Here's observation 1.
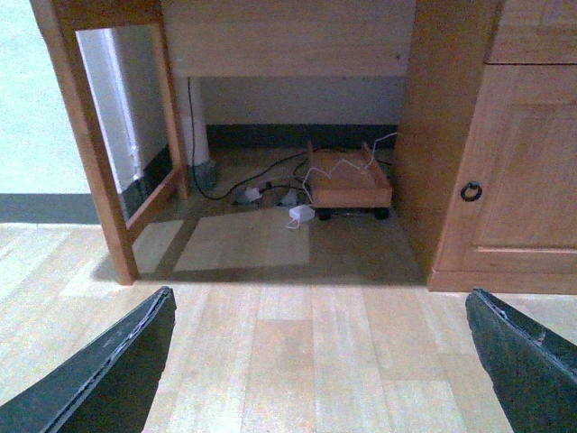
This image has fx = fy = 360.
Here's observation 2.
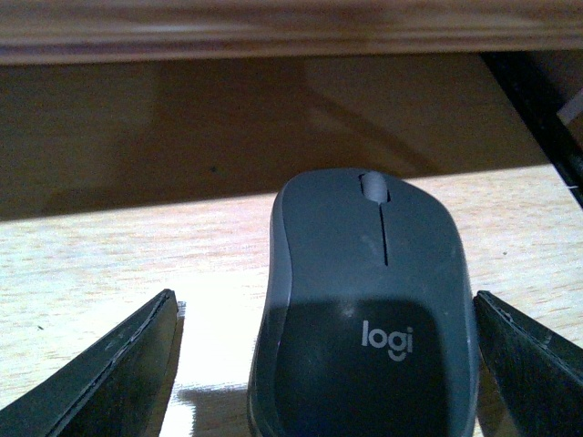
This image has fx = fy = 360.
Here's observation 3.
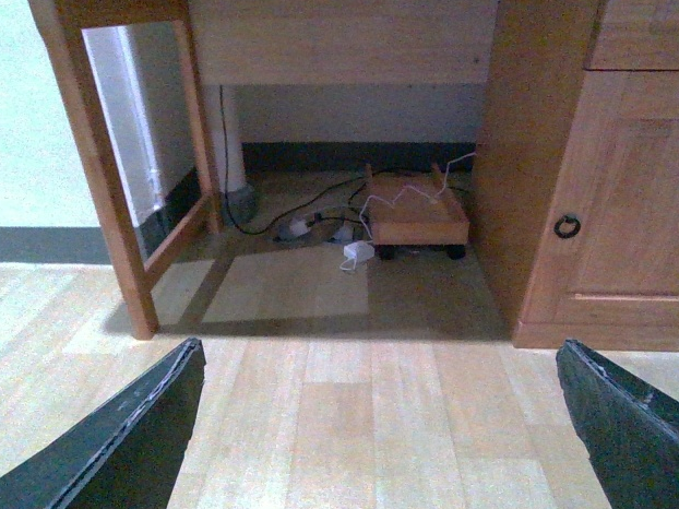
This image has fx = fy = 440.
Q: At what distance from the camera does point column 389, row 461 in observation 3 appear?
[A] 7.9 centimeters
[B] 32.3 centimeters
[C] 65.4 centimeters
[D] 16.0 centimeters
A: C
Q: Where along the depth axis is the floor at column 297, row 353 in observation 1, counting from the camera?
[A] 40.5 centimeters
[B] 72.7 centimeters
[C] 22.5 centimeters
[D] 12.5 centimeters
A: B
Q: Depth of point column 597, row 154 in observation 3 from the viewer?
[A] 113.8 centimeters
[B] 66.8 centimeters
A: B
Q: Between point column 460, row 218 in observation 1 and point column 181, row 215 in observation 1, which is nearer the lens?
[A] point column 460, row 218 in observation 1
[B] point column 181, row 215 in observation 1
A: A
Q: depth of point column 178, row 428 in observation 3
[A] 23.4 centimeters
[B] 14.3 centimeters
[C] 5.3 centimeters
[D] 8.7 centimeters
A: D
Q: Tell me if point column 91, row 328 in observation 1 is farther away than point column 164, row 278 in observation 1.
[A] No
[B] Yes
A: A
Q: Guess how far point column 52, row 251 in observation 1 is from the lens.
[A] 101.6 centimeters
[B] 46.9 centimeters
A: A
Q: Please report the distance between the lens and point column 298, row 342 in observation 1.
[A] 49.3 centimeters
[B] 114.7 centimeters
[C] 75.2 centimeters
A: C
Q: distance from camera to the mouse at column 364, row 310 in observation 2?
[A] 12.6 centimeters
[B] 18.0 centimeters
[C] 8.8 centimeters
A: C
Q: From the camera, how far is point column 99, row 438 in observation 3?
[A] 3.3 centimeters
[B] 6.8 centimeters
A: B
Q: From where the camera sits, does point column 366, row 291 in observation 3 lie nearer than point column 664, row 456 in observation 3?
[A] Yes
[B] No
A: B
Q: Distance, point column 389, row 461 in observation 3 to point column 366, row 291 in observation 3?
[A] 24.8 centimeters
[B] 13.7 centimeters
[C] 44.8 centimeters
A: C
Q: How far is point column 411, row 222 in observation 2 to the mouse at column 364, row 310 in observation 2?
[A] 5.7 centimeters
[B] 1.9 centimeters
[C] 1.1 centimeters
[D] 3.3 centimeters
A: D
